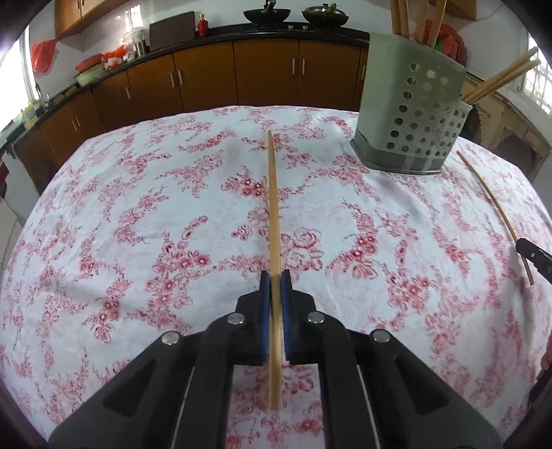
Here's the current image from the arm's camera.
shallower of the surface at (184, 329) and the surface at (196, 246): The surface at (184, 329).
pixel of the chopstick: (273, 214)
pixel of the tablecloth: (138, 214)
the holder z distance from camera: 150mm.
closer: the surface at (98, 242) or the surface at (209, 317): The surface at (209, 317).
